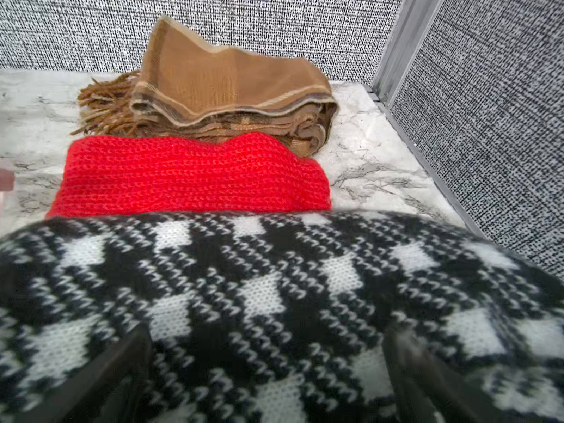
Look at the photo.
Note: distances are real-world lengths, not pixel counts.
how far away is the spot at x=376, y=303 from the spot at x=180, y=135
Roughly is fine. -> 207 millimeters or so.
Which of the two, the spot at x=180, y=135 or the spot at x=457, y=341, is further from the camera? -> The spot at x=180, y=135 is more distant.
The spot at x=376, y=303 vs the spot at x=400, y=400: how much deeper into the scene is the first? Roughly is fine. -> by 21 millimeters
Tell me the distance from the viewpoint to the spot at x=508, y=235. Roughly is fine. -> Approximately 288 millimeters.
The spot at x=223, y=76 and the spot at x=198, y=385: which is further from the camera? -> the spot at x=223, y=76
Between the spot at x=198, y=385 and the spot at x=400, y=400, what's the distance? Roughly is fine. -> ~70 millimeters
